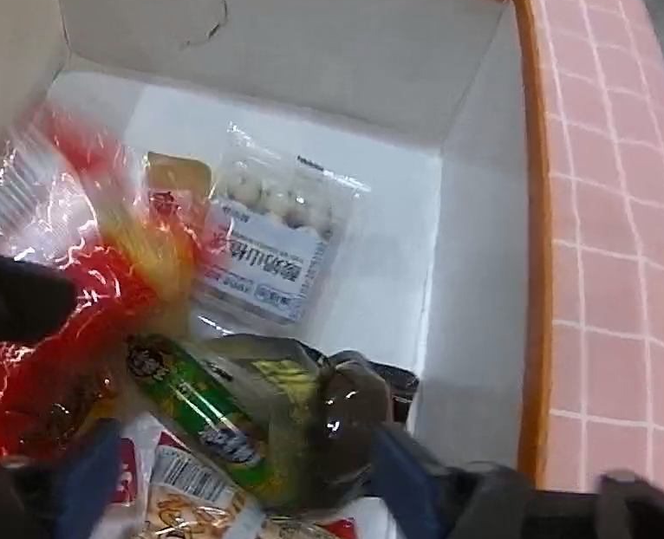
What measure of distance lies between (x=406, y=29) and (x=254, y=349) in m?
0.15

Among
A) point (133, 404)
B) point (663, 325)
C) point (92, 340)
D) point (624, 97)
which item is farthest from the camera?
point (624, 97)

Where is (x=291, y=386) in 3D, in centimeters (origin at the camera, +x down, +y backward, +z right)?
(3.8, -21.0, -1.3)

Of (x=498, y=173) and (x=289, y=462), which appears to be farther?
(x=498, y=173)

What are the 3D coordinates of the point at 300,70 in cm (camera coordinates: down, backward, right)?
(-9.5, -30.0, -1.4)

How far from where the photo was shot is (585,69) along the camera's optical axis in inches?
15.69

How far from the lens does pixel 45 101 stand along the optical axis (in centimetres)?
30.1

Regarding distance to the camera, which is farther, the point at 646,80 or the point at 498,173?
the point at 646,80

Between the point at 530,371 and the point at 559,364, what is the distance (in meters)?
0.14

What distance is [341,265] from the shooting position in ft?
0.94

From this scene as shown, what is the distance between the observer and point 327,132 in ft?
1.05

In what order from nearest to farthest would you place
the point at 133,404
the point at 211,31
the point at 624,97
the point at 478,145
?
the point at 133,404 < the point at 478,145 < the point at 211,31 < the point at 624,97

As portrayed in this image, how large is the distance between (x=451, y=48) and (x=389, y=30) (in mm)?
28

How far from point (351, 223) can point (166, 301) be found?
0.375ft

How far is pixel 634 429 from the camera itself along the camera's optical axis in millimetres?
282

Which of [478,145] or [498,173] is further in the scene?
[478,145]

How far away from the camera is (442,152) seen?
0.33 m

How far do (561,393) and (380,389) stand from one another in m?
0.11

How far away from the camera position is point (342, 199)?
303mm

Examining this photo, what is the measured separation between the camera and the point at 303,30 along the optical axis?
0.913 ft

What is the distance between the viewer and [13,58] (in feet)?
0.83

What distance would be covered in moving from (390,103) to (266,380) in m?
0.16

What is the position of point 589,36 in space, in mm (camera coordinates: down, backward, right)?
(-165, -420, 187)
